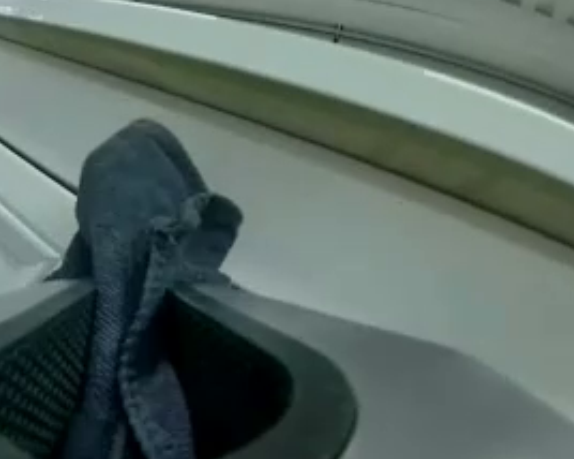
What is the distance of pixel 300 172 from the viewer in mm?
193

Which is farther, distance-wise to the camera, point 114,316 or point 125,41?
point 125,41

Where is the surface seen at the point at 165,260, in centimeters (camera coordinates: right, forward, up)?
(-3.8, 10.2, -1.1)

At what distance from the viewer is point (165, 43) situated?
174 mm

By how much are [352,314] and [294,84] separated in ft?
0.39

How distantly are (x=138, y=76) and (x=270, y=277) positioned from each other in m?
0.16

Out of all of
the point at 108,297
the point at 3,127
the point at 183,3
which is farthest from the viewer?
the point at 183,3

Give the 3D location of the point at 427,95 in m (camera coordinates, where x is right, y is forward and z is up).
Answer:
(0.082, 0.180, 0.068)

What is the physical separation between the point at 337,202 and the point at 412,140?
0.05 m

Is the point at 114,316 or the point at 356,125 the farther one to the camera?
the point at 356,125

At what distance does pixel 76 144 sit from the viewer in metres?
0.18

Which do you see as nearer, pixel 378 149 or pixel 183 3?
pixel 378 149

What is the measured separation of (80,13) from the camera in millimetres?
181

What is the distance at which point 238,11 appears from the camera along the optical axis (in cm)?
194.6

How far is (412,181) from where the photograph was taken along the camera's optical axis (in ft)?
0.65

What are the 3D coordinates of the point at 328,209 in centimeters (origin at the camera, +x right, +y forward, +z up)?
(2.2, 18.7, 1.1)

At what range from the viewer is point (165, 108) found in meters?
0.20

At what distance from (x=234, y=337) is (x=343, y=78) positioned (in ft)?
0.49

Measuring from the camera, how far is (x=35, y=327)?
64mm

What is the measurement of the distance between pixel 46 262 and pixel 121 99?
126 millimetres

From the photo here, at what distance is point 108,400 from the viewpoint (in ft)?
0.33

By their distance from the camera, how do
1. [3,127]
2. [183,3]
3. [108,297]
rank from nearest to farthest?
[108,297]
[3,127]
[183,3]

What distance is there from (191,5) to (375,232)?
252.3 cm
